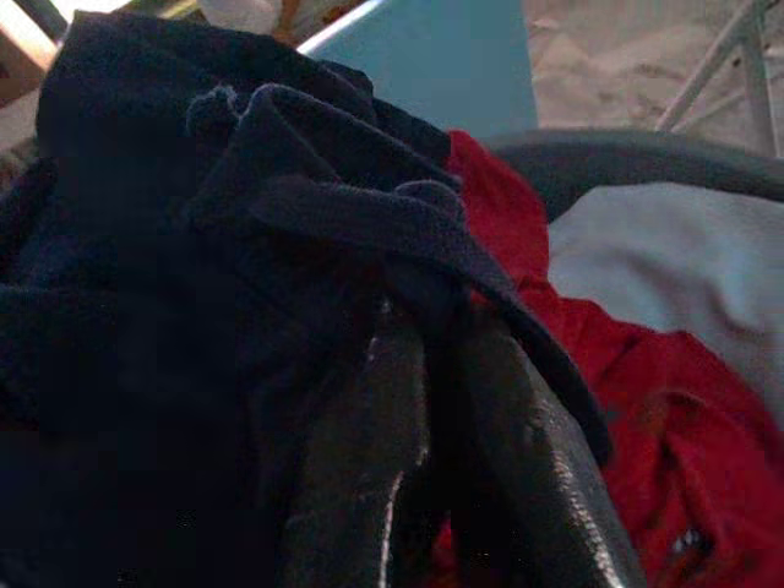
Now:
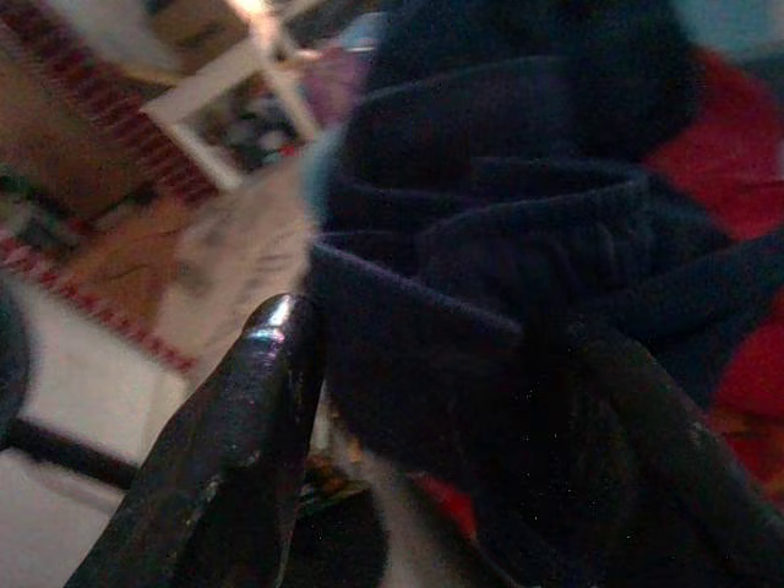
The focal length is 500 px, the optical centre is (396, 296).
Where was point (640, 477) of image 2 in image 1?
on the gripper
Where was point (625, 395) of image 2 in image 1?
on the gripper
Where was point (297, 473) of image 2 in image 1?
on the gripper
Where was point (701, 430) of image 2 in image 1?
on the gripper
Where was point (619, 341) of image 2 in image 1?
on the gripper
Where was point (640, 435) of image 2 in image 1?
on the gripper
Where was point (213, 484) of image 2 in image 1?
on the gripper
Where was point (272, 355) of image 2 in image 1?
on the gripper
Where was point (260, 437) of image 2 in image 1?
on the gripper
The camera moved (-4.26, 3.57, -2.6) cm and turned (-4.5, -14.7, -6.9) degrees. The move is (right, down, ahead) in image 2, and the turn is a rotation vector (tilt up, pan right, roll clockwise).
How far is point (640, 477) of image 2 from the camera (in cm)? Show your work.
Match in image 1: it moves with the camera, so can't triangulate
Depth ≈ 6.0 cm
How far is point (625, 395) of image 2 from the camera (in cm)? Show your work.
Match in image 1: it moves with the camera, so can't triangulate
Depth ≈ 6.7 cm
